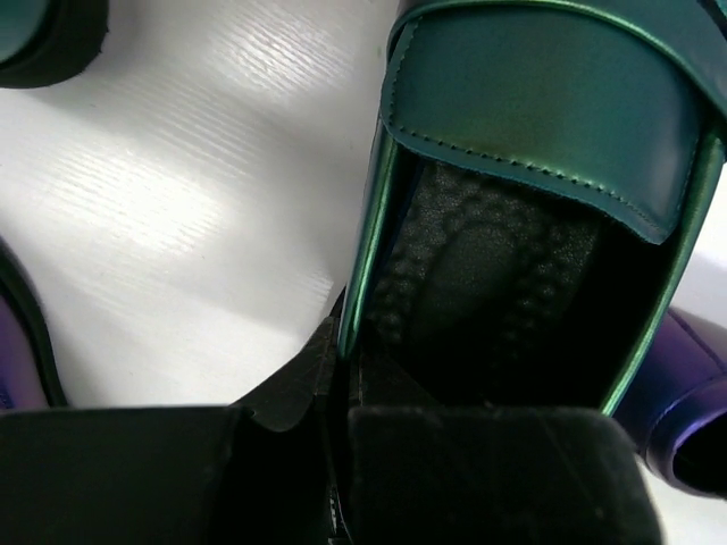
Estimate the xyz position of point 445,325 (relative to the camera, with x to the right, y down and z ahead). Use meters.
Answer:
(0.028, 0.016, 0.157)

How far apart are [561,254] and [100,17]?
0.594 feet

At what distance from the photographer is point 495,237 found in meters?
0.150

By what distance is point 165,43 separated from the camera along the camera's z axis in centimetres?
19.2

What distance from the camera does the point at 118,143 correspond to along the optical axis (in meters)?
0.204

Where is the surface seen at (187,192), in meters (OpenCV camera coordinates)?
(-0.087, -0.042, 0.216)

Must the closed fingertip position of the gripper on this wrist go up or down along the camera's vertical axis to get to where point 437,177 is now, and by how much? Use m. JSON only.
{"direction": "up", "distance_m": 0.050}

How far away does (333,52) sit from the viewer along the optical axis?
201 mm

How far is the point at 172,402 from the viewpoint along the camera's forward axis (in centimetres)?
25.8

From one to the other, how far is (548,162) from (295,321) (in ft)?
0.624

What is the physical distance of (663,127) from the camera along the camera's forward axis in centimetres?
8.5

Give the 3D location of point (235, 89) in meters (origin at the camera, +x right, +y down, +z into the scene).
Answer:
(-0.060, -0.087, 0.202)

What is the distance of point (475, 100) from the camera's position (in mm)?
81

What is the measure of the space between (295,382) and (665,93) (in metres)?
0.091

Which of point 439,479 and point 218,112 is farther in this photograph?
point 218,112

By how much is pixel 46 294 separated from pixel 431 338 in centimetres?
20.0

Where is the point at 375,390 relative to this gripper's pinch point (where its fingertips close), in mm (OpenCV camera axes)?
(8, 5, -64)

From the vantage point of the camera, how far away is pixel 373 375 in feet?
0.306

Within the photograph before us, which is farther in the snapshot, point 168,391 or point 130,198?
point 168,391

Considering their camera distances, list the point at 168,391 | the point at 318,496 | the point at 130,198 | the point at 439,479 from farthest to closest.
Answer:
the point at 168,391, the point at 130,198, the point at 318,496, the point at 439,479

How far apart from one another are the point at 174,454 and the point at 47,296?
0.807 feet

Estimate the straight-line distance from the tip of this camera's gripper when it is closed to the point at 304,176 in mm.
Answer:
100

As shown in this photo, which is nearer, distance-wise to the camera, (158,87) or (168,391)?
(158,87)

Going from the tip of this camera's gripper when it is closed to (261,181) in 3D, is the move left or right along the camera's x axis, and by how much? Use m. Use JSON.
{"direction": "left", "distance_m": 0.046}

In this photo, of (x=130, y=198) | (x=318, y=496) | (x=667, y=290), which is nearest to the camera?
(x=318, y=496)

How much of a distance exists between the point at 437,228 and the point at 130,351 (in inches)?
7.43

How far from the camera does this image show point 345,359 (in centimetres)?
10.9
